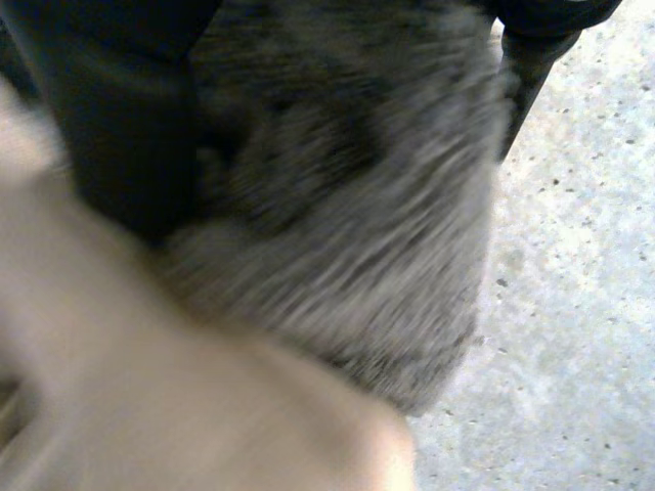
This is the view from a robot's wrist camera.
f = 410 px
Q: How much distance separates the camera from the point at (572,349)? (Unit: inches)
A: 18.8 in
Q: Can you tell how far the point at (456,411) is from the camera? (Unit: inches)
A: 18.6 in
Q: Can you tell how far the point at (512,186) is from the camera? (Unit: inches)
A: 19.5 in
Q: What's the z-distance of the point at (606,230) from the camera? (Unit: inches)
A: 19.2 in
